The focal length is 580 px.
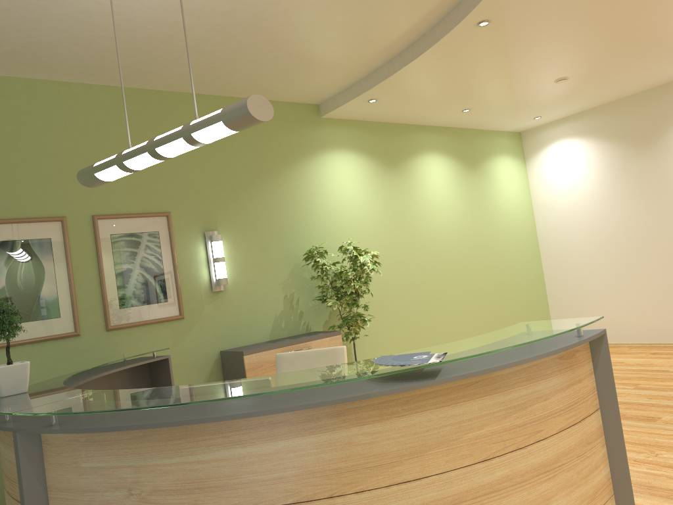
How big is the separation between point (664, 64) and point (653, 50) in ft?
2.19

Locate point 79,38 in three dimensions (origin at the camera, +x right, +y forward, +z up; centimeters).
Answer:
(-189, 427, 157)

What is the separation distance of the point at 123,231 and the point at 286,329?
189cm

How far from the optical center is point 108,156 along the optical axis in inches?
203

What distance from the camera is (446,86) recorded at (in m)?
6.20

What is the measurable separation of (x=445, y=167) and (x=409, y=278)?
5.65ft

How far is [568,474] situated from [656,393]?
12.2ft

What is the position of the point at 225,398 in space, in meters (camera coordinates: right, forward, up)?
(-0.38, 1.98, -0.50)

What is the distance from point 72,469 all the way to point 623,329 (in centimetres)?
769

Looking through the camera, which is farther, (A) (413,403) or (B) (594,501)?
(B) (594,501)

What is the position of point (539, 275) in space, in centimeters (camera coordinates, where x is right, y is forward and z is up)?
(310, 890, -35)

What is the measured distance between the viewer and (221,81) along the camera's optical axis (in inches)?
217

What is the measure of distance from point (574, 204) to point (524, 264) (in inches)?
43.9

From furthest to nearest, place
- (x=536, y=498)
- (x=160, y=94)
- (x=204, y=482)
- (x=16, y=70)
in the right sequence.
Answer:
(x=160, y=94), (x=16, y=70), (x=536, y=498), (x=204, y=482)

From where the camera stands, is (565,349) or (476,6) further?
(476,6)

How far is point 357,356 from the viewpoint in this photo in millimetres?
6569

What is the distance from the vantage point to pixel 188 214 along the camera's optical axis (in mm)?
5544

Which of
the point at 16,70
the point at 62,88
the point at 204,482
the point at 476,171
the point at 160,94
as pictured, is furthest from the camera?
the point at 476,171

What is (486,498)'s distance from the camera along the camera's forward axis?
7.12ft

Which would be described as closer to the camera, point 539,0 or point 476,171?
point 539,0

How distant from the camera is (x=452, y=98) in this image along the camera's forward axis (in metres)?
6.67

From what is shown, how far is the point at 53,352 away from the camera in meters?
4.69

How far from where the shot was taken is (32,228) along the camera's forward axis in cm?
470
